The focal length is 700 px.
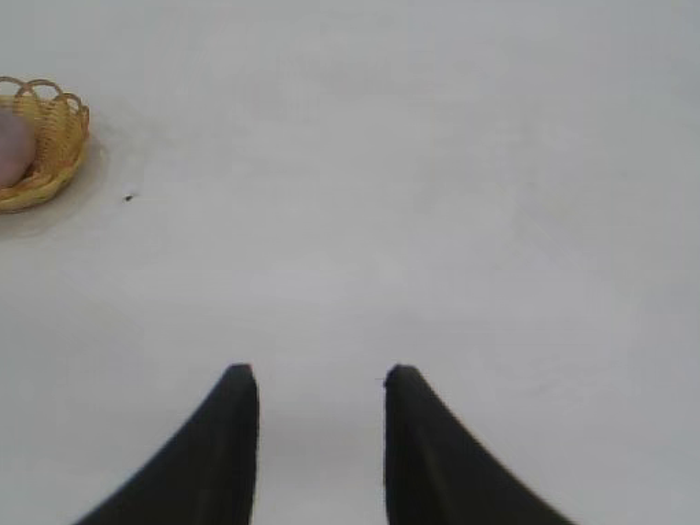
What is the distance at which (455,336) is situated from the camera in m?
0.384

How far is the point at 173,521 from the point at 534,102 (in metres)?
0.475

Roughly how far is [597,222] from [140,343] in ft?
0.907

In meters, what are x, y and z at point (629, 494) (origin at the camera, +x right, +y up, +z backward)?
(0.126, -0.105, -0.331)

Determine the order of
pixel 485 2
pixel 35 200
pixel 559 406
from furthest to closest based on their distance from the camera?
1. pixel 485 2
2. pixel 35 200
3. pixel 559 406

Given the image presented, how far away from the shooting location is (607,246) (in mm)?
420

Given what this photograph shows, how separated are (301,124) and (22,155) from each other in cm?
18.4

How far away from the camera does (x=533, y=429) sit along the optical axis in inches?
13.81

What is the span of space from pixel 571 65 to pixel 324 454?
0.350 m

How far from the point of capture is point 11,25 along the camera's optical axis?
22.95 inches

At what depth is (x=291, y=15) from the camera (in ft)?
1.902

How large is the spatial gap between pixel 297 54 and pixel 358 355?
0.277m

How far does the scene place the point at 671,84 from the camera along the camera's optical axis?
0.511 metres

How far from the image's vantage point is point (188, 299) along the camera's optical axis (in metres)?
0.404

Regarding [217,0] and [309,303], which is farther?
[217,0]

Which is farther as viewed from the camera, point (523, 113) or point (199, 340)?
point (523, 113)

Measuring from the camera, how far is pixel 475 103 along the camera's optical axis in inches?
19.82

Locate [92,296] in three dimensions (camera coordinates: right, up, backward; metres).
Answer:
(-0.150, -0.020, -0.407)

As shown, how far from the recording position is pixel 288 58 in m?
0.544

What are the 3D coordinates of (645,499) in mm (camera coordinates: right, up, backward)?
(133, -107, -330)

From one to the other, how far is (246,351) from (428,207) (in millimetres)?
148

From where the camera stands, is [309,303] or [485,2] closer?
[309,303]

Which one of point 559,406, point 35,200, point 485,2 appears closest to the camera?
point 559,406
